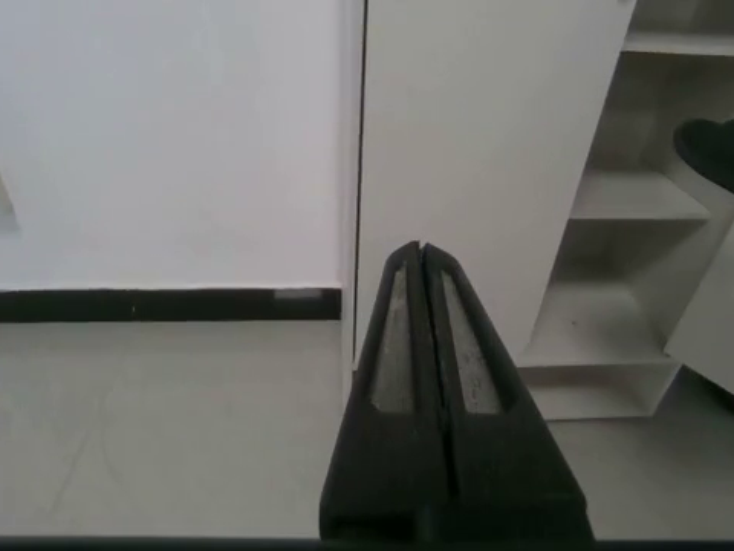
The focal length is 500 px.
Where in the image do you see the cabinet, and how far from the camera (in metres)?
(488, 169), 0.561 metres

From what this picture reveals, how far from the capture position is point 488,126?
21.01 inches

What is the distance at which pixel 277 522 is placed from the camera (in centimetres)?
68.6

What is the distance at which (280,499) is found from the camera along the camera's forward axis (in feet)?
2.345

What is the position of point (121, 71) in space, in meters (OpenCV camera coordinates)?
(-0.357, -0.297, 0.727)

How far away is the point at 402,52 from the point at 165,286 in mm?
633

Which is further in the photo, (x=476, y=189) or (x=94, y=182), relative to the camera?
(x=94, y=182)

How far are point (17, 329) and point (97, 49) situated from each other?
20.77 inches

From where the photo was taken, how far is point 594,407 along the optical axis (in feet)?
2.838

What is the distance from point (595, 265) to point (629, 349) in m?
0.197

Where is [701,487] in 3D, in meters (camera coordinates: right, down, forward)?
(0.547, 0.347, 0.782)

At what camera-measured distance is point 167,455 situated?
0.755 metres

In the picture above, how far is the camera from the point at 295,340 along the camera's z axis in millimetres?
922

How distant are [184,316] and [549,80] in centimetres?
73.0

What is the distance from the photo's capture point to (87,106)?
747 mm

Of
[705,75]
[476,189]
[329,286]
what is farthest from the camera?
[329,286]

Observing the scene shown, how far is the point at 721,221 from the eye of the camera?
0.681m

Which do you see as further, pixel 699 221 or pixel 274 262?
pixel 274 262
